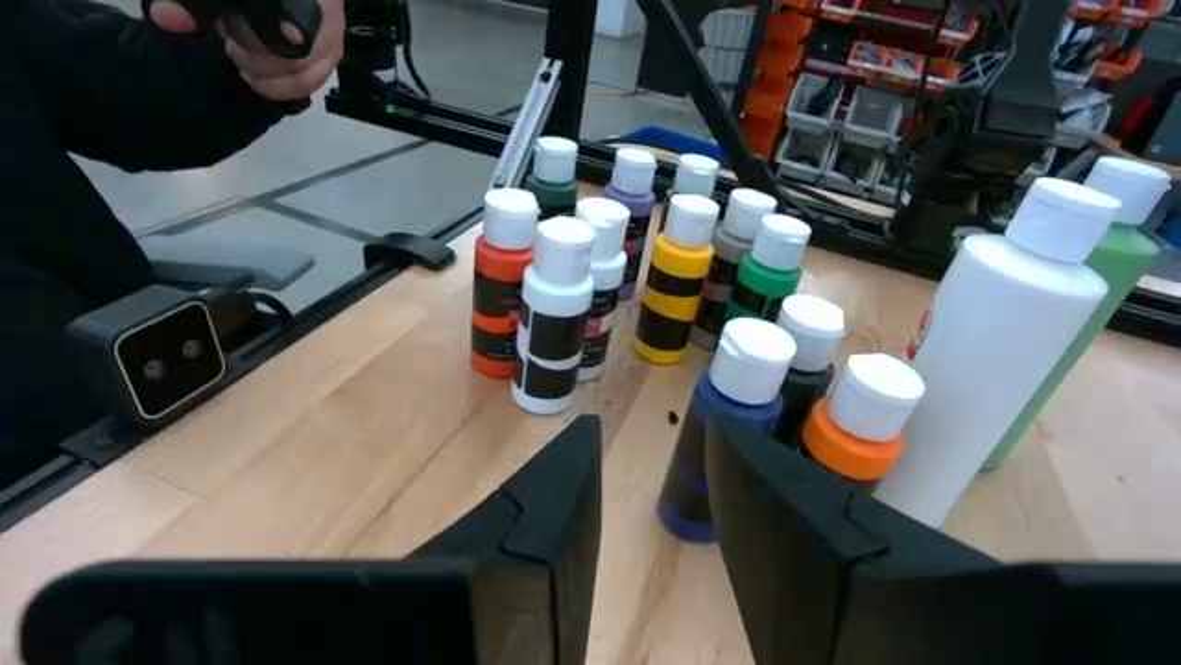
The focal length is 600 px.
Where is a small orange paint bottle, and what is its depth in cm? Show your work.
Position in the image: (851, 440)
Edge pixels: (831, 393), (902, 439)
Size in pixels = sqrt((902 - 831)**2 + (439 - 393)**2) = 85 px
True size ~ 3.2 cm
Depth = focal length * true size / size in pixels = 600 * 3.2 / 85 = 22.6 cm
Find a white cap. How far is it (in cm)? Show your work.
Position in the image: (757, 348)
Edge pixels: (736, 399), (766, 321)
Size in pixels = sqrt((766 - 736)**2 + (399 - 321)**2) = 84 px
True size ~ 3.1 cm
Depth = focal length * true size / size in pixels = 600 * 3.1 / 84 = 22.1 cm
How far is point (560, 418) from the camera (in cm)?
31.2
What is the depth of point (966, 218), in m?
0.510
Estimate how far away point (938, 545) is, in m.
0.060
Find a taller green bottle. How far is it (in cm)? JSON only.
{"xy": [1126, 178], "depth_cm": 25.0}
